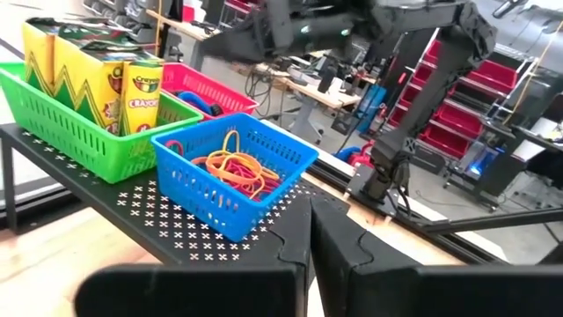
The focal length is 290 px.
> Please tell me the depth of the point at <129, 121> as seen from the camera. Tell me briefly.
261 mm from the camera.
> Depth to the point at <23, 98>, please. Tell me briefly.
245 mm.
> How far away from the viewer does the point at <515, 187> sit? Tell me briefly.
Somewhere near 3835 mm.
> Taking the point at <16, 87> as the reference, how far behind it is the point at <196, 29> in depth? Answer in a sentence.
My estimate is 2026 mm.
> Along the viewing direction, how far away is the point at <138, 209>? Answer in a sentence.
It's roughly 239 mm from the lens.
